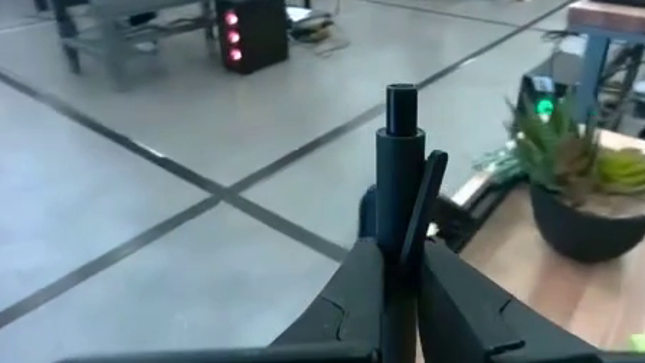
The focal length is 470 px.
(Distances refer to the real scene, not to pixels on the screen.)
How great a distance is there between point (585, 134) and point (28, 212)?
2.131m

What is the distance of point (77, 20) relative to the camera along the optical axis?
3.400m

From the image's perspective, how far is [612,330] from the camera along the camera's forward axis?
0.303 meters

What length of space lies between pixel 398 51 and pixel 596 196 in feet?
11.580

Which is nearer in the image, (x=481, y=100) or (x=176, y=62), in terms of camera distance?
(x=481, y=100)

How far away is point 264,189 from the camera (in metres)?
2.053

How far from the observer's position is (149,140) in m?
2.479

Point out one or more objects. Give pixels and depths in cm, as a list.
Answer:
- dark pen [400,179]: 9.8 cm

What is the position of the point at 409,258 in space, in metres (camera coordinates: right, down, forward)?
(0.018, 0.016, 0.096)

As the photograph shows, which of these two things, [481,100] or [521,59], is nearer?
[481,100]

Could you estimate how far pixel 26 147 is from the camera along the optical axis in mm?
2449

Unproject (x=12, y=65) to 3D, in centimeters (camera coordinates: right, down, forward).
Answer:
(-220.8, -83.1, 355.8)

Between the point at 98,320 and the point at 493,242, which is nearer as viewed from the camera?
the point at 493,242

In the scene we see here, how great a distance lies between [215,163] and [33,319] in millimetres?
992

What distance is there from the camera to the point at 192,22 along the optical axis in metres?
3.376

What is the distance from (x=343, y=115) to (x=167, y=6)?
1.389 metres

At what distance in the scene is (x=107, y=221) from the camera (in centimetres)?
189.7

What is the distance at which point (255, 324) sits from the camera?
140.7 centimetres
